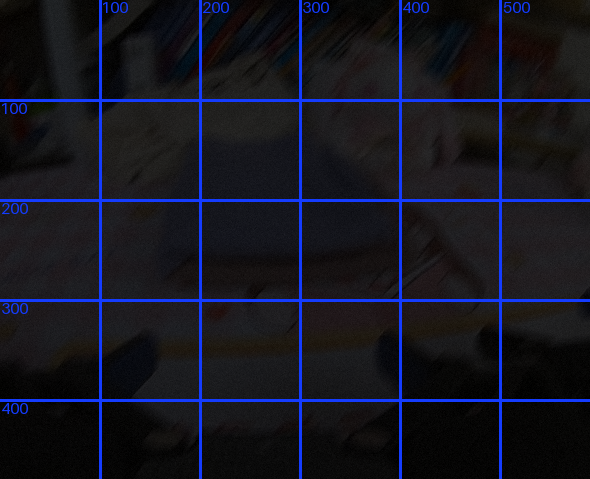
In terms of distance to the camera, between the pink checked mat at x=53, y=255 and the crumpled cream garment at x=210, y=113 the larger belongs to the crumpled cream garment.
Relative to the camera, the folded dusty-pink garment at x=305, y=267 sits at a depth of 274 mm.
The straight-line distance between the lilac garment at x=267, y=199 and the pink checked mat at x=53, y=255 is 227 mm.
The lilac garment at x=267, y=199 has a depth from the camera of 296 mm.
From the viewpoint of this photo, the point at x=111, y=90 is 498 mm away.
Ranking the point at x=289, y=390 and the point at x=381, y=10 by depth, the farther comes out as the point at x=381, y=10.
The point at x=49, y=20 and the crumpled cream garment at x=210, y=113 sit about 294 mm from each other.
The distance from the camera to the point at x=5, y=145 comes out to 481 mm.
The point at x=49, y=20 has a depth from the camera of 341 mm.
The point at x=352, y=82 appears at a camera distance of 400 mm.
